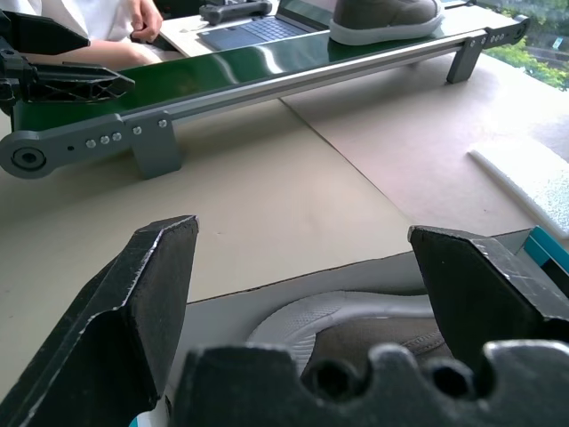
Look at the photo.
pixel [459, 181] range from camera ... 349 millimetres
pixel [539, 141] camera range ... 397 millimetres
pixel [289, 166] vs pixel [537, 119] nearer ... Pixel [289, 166]
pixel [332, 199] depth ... 319 millimetres
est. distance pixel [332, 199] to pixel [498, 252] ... 247 millimetres
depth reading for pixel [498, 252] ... 72 millimetres
